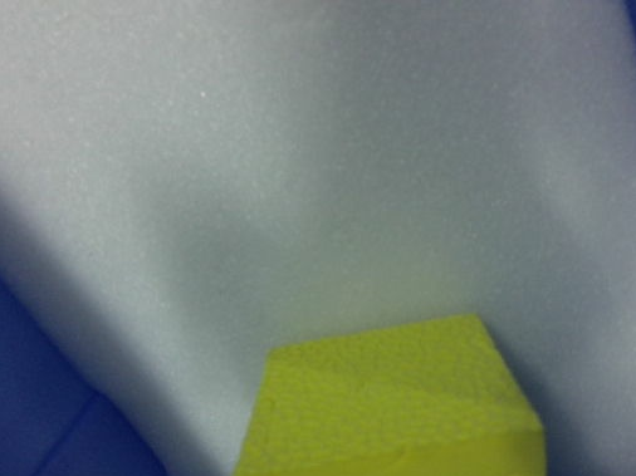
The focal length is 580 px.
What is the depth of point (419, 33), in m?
0.137
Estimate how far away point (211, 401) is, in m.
0.167
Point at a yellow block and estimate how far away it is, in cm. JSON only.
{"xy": [392, 426], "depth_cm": 11.4}
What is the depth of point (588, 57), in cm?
14.1
